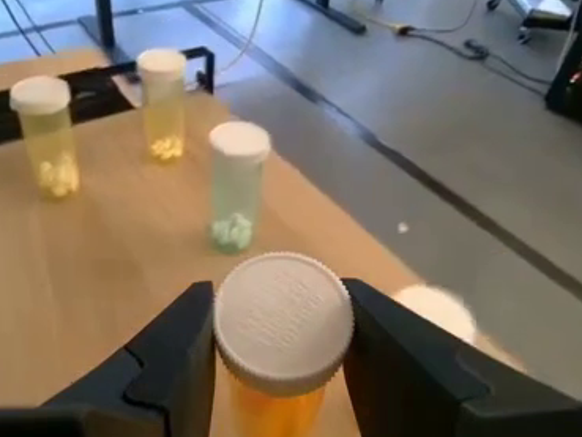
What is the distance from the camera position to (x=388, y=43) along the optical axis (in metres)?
2.942

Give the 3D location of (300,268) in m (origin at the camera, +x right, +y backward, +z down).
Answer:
(0.002, -0.101, 0.010)

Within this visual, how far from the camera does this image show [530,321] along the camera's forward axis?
1575 millimetres

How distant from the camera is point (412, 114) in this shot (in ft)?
7.843

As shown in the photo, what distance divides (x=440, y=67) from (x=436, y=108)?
458 millimetres

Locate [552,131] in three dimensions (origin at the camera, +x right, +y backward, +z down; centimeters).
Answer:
(116.4, -242.1, -39.0)

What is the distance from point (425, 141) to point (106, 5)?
1668mm

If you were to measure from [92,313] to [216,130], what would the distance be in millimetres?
98

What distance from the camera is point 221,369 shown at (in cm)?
20.8

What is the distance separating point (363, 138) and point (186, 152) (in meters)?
1.942

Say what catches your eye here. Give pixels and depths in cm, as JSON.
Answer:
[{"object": "green bottle", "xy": [234, 185], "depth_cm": 23.0}, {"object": "orange bottle", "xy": [275, 352], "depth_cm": 9.0}]

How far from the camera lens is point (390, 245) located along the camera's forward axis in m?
1.735

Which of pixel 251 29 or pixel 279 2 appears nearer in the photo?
pixel 251 29

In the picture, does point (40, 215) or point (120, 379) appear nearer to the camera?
point (120, 379)

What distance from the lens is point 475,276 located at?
1677mm

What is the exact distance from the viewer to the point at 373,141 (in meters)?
2.184

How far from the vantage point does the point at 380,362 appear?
8.3cm
